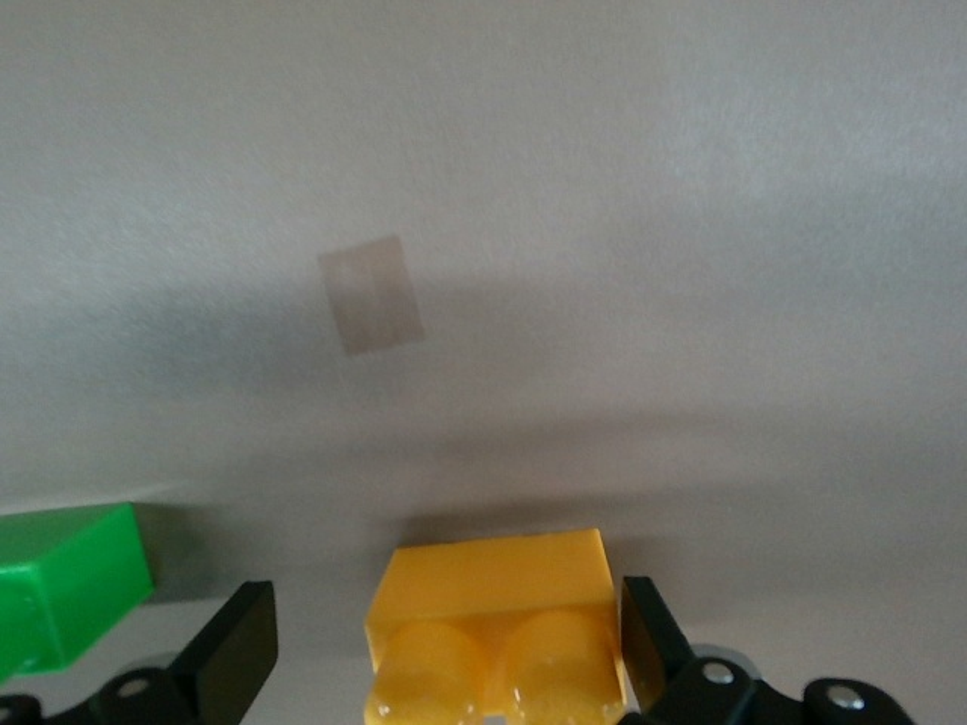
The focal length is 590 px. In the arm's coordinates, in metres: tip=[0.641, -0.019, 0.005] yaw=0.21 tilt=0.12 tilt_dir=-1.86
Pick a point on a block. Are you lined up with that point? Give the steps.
Block: at (497, 603)
Where the gripper would land: (451, 590)
Error right in the image ≈ 0.014 m
Error up in the image ≈ 0.007 m (as if seen from straight overhead; perspective puts the point's pixel below the landing spot)
Image right, in the arm's axes = (cos(yaw), sin(yaw)) = (cos(0.21), sin(0.21)) = (0.978, 0.208)
Image up, in the arm's axes = (-sin(yaw), cos(yaw)) = (-0.208, 0.978)
Move = error right × image right + error up × image up = 0.014 × (0.978, 0.208) + 0.007 × (-0.208, 0.978) = (0.012, 0.010) m
New position = tip + move = (0.641, -0.019) + (0.012, 0.010) = (0.653, -0.009) m
Distance to move = √(0.012² + 0.010²) = 0.016 m
Lined up (within 0.02 m)? 0.016 < 0.02, so yes
